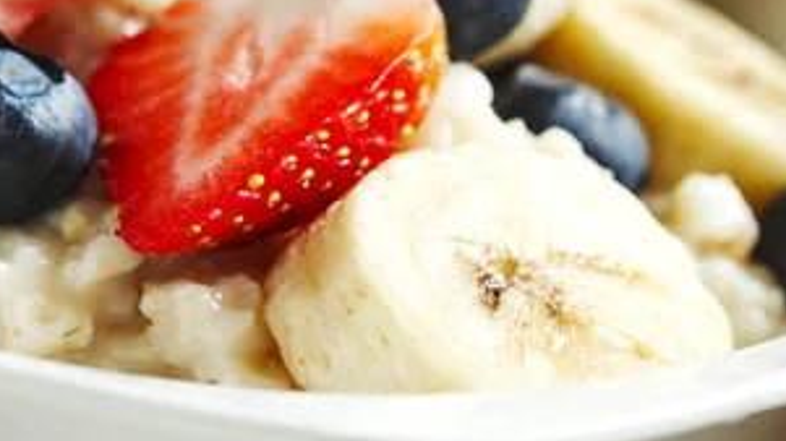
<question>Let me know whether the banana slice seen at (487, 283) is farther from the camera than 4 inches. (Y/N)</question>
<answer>Y.</answer>
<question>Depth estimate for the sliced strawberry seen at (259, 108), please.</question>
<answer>26.3 centimetres.</answer>
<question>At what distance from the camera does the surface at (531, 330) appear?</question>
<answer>25.9 centimetres.</answer>
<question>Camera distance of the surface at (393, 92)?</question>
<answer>26.7 centimetres.</answer>
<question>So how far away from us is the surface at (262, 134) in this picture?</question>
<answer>26.1 centimetres.</answer>
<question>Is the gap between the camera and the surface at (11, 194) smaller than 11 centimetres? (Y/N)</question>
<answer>N.</answer>
